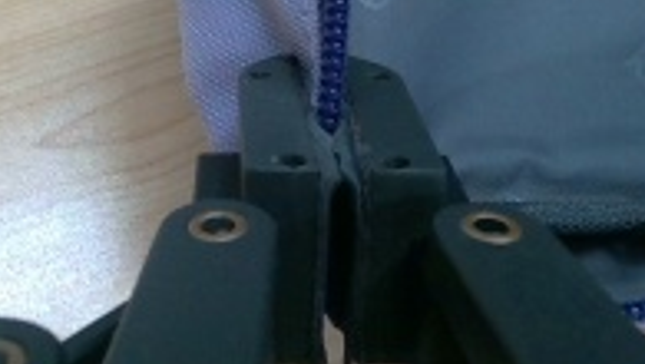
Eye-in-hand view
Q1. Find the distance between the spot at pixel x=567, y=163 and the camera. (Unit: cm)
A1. It's roughly 19.2 cm from the lens.

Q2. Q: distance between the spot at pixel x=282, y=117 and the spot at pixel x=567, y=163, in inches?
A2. I'd say 4.6 in.

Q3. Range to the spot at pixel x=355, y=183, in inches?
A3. About 3.5 in.

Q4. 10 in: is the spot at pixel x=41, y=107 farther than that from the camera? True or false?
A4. False

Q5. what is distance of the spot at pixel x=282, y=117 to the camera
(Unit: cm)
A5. The camera is 9.6 cm from the spot at pixel x=282, y=117.

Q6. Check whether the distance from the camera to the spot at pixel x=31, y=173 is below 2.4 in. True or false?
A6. False

